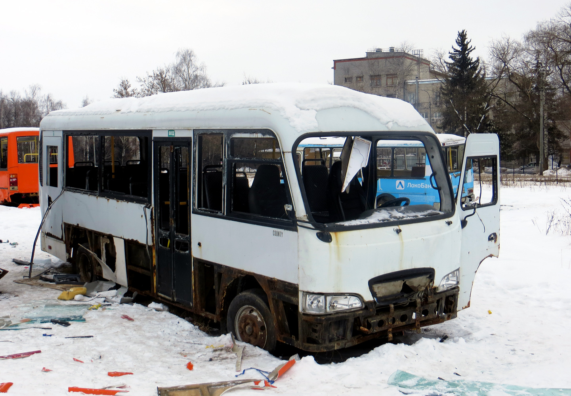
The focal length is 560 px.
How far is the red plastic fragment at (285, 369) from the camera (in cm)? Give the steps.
Endpoints: (276, 378), (295, 361)
Physical size ≈ 21.9 cm
Size in pixels = √((295 − 276)² + (378 − 361)²) = 25 px
Distance from the camera = focal length × physical size / size in pixels = 560 × 21.9 / 25 = 490.6 cm
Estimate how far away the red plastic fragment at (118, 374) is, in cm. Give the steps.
Endpoints: (107, 374), (133, 373)
Physical size ≈ 22.2 cm
Size in pixels = √((133 − 107)² + (374 − 373)²) = 26 px
Distance from the camera = focal length × physical size / size in pixels = 560 × 22.2 / 26 = 478.2 cm
